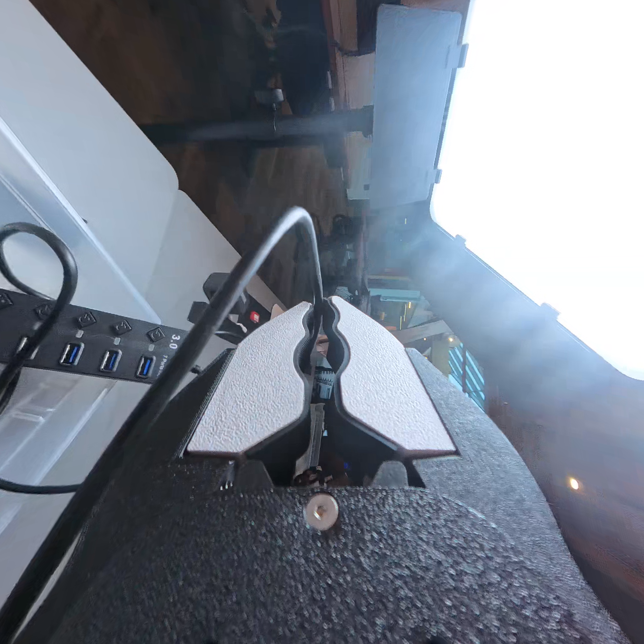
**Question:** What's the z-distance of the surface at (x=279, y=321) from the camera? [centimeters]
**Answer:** I'd estimate 11.0 cm.

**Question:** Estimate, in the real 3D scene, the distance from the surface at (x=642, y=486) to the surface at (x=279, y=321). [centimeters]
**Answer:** About 401.9 cm apart.

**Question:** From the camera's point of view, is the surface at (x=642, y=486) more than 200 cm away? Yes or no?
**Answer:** yes

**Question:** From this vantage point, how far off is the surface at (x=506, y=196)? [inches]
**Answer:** 9.5 in, roughly.

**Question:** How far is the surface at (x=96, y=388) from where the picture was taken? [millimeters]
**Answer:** Approximately 204 mm.

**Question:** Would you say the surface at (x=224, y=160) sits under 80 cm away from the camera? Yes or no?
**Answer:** no

